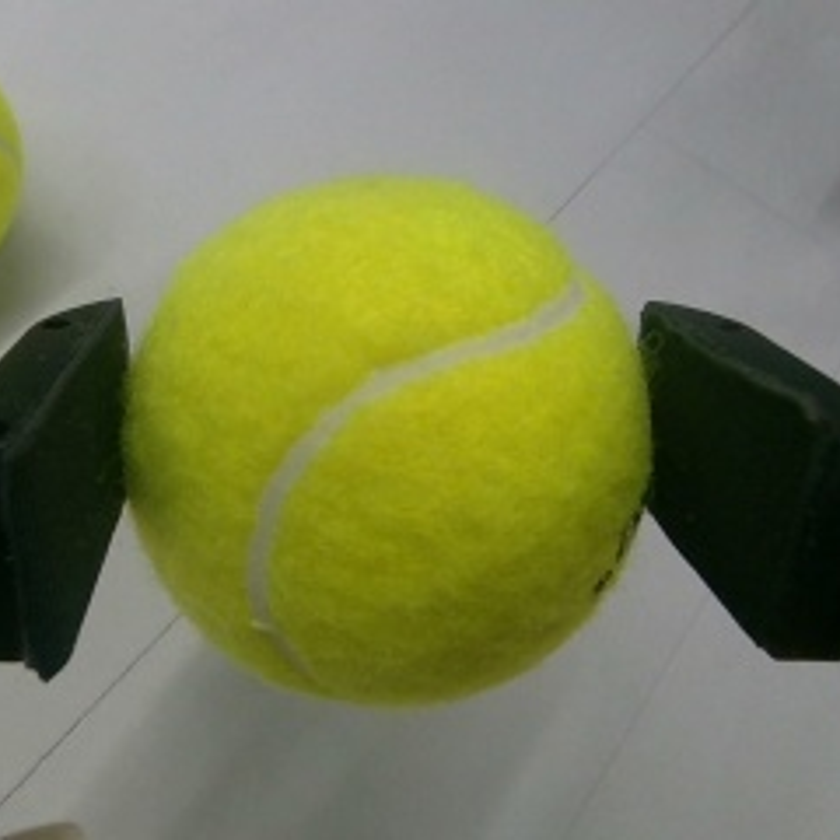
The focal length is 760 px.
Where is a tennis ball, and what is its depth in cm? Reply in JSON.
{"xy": [390, 435], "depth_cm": 7.8}
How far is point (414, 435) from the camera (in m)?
0.078
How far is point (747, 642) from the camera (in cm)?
18.0
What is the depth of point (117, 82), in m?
0.234
